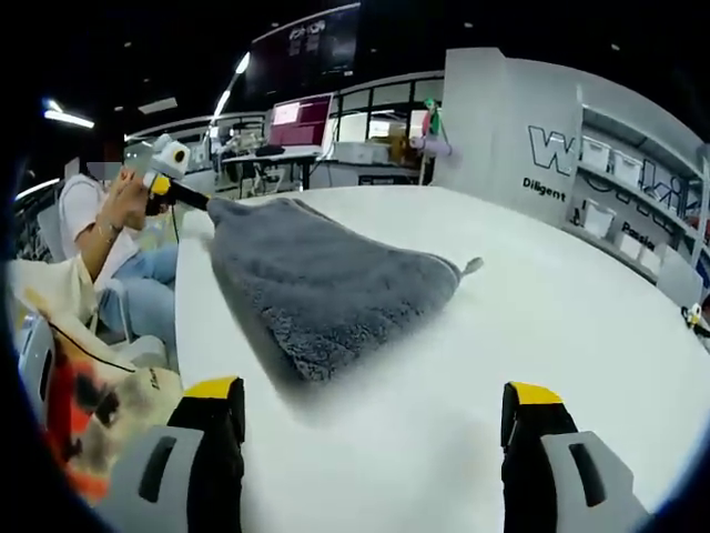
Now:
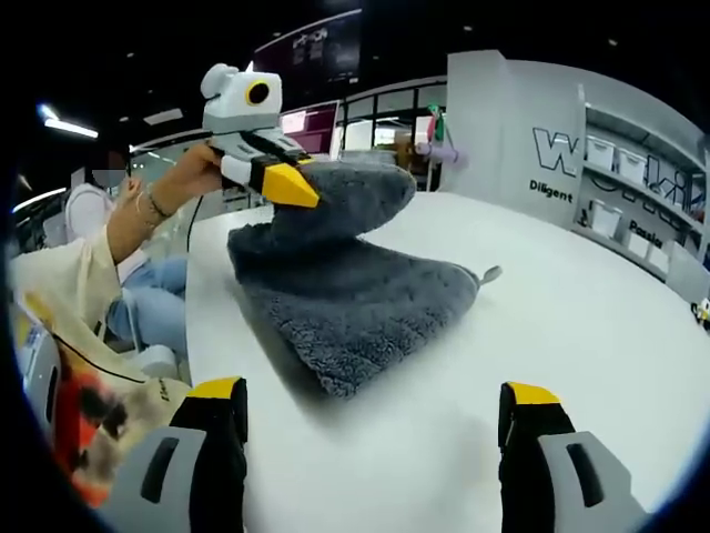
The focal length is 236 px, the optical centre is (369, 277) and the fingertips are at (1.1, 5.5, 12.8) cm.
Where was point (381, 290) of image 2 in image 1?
[358, 279]
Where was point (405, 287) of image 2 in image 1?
[383, 276]
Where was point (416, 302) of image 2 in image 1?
[393, 291]
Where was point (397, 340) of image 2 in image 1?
[371, 327]
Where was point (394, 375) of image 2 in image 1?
[369, 362]
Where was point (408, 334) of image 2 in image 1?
[383, 322]
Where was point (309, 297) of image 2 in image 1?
[289, 285]
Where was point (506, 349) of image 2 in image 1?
[487, 342]
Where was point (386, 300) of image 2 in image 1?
[363, 289]
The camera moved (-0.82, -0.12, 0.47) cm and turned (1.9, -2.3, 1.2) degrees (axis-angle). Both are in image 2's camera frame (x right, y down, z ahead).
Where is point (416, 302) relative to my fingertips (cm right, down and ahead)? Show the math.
In image 1: (393, 291)
Lens distortion: small
Corrected for the turn = (393, 291) rotated by (-1.9, 2.3, -1.2) degrees = (403, 298)
Shift in x = 403 - 416 = -13 px
Pixels from centre = 403 - 369 = 34 px
Depth = (focal length * move right - pixels from centre * move ahead) / shift = (236 * (-0.82) - 34 * 0.47) / (-13) = (-193.52 - 15.98) / (-13) = -209.5 / (-13) = 16.1 cm
Right of the camera = (x - centre x) * depth / focal length = (416 - 369) * 16.1 / 236 = 3.2 cm
Down from the camera = (y - centre y) * depth / focal length = (302 - 277) * 16.1 / 236 = 1.7 cm
From the fingertips = (right, down, depth) - fingertips = (3.2, 1.7, 16.1) - (1.1, 5.5, 12.8) = (2.1, -3.8, 3.3) cm
Would the fingertips close on that exact spot? no
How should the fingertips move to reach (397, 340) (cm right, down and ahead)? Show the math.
In image 1: (371, 327)
Lens distortion: too large to triangulate
Depth: about 13.3 cm
Right of the camera = (x - centre x) * depth / focal length = (397 - 369) * 13.3 / 236 = 1.6 cm
Down from the camera = (y - centre y) * depth / focal length = (340 - 277) * 13.3 / 236 = 3.6 cm
From the fingertips = (right, down, depth) - fingertips = (1.6, 3.6, 13.3) - (1.1, 5.5, 12.8) = (0.5, -1.9, 0.5) cm
Would the fingertips close on that exact spot? no
